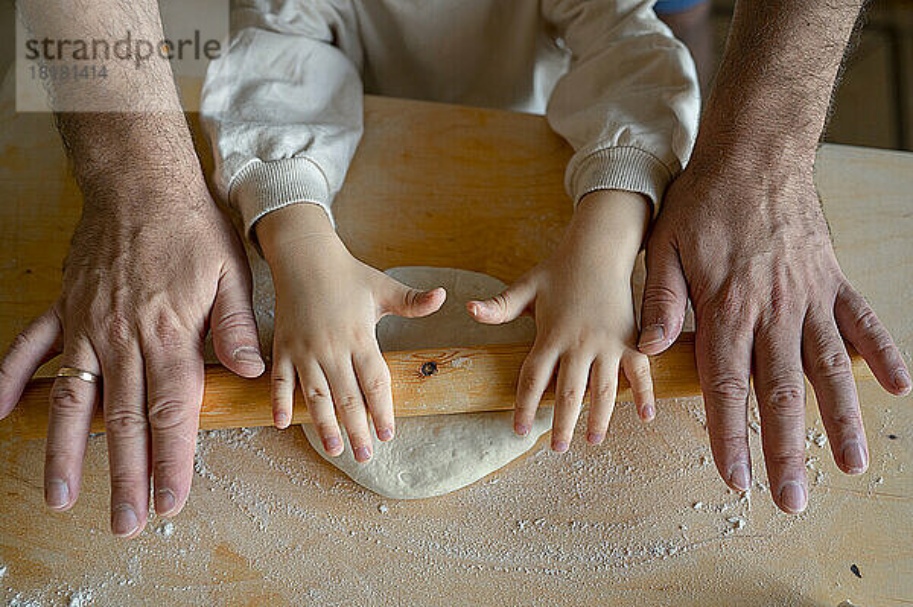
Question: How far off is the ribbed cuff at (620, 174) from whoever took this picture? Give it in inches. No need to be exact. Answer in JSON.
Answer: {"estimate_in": 25}

